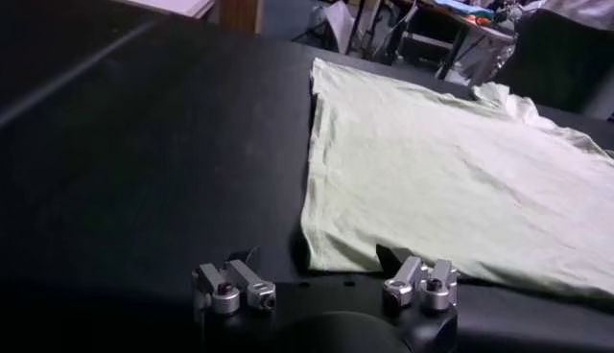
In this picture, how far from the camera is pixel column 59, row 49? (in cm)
about 39.5 cm

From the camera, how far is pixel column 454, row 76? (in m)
about 2.809 m

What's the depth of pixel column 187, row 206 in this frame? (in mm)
about 253 mm

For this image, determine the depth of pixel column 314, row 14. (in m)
about 3.816 m

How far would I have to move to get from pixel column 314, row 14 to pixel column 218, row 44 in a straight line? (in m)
about 3.724 m

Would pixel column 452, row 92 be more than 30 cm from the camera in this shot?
yes

